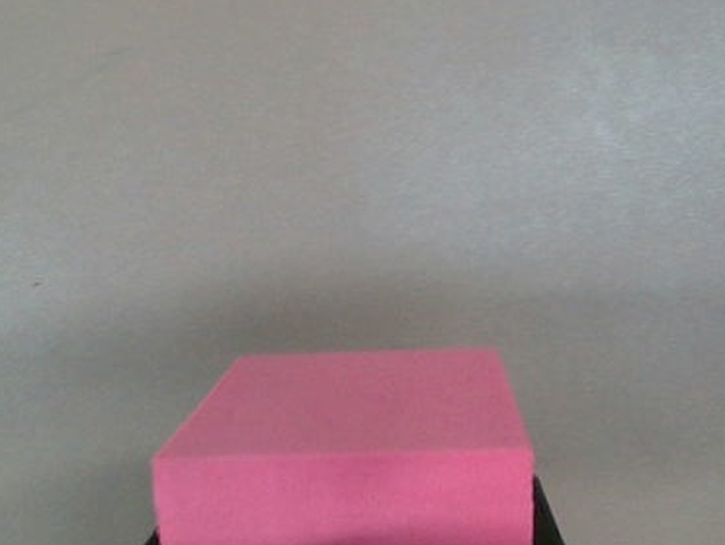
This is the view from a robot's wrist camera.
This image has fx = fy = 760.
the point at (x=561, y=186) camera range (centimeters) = 24.8
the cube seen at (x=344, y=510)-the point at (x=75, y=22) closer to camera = cube seen at (x=344, y=510)
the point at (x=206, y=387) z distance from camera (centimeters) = 26.8
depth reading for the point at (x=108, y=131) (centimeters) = 26.6
